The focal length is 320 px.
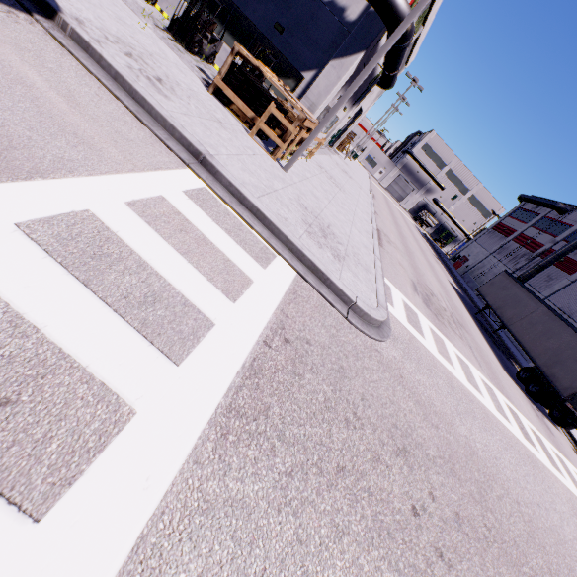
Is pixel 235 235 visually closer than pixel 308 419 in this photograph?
No

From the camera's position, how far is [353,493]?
3391 mm

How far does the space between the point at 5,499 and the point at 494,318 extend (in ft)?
140

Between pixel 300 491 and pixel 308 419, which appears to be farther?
pixel 308 419

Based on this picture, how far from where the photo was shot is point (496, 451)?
7.59m

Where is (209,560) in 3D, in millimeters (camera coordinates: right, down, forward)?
(-528, 1825, 2065)

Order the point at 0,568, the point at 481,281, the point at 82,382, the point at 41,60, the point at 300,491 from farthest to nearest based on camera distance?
the point at 481,281 > the point at 41,60 > the point at 300,491 > the point at 82,382 > the point at 0,568

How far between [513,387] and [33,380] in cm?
1889

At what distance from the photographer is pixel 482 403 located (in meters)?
9.58

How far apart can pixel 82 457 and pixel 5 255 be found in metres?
1.71

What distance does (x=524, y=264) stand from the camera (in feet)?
128

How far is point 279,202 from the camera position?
303 inches

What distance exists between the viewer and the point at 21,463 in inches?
68.7

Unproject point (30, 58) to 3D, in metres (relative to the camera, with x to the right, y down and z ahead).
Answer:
(-3.81, -3.38, 4.66)

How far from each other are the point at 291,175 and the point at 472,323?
677 inches

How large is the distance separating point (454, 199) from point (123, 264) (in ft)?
281

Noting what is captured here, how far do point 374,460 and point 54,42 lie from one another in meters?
8.50

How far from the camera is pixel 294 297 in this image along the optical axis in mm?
5520

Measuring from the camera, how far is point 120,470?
205 centimetres

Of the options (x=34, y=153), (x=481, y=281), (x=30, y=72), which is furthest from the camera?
(x=481, y=281)

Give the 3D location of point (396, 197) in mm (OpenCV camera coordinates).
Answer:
(26436, -22298, 78647)

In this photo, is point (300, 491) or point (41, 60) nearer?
point (300, 491)

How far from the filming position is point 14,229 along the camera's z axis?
8.77ft
